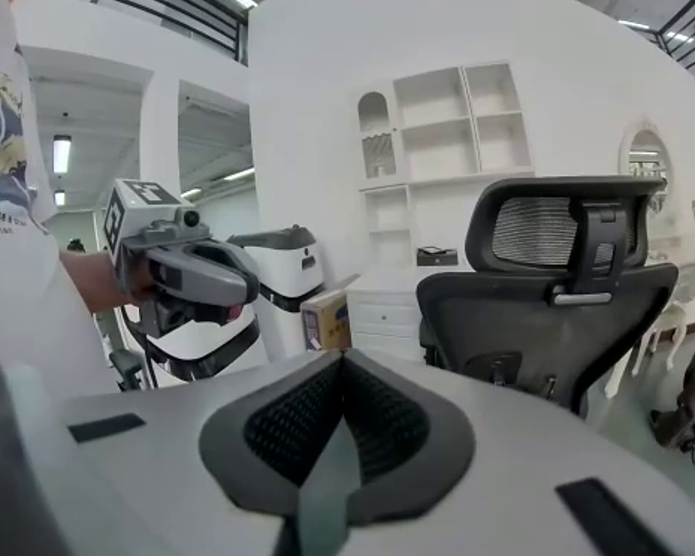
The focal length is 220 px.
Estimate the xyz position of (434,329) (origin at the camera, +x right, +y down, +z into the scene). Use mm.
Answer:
(180, 111, 458)

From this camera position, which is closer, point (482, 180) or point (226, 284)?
point (226, 284)

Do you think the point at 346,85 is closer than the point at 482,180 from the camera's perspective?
No

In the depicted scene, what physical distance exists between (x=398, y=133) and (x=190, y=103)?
1855 millimetres

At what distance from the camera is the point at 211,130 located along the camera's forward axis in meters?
2.27

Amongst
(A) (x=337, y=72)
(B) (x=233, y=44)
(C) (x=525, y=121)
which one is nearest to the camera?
(C) (x=525, y=121)

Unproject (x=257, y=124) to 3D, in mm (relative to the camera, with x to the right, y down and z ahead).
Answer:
(-824, -1367, 1672)

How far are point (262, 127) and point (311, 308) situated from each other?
167.6cm

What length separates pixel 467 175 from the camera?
3.319ft

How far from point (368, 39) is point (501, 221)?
1749 millimetres

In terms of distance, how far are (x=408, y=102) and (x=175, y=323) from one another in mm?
1600

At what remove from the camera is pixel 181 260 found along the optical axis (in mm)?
160

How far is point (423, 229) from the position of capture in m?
1.34

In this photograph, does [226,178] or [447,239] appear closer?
[447,239]

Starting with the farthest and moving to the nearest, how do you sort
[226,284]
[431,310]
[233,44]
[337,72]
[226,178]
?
[226,178] > [233,44] > [337,72] > [431,310] > [226,284]

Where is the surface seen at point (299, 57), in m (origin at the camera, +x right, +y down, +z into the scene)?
(-0.398, -1.783, 1.302)

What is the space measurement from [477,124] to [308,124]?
119.7 centimetres

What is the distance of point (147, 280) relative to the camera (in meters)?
0.17

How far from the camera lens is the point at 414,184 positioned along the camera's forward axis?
3.847ft

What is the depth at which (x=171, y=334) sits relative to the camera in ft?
2.17

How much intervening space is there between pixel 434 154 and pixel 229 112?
195.6cm

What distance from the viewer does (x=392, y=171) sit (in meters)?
1.17

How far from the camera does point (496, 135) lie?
3.306 feet
